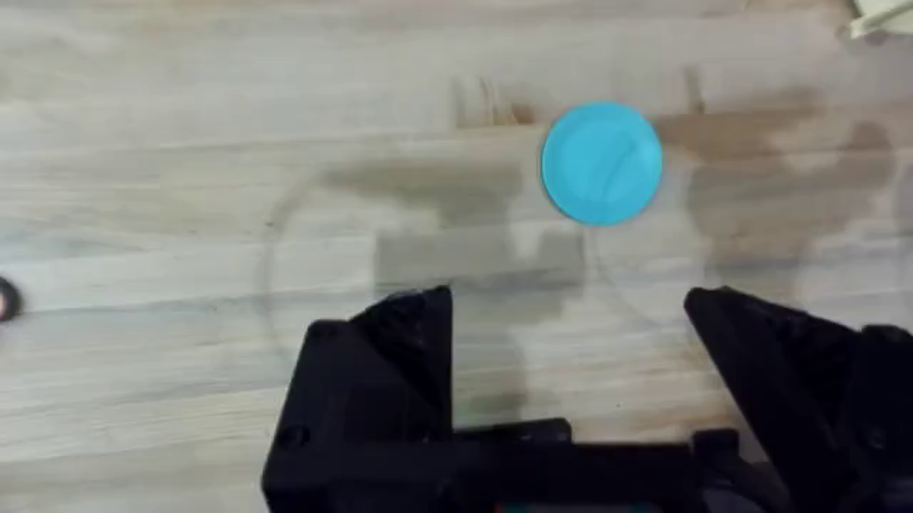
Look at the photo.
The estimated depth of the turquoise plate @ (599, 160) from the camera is 48.8cm.
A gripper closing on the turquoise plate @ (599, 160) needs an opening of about 11.7cm.
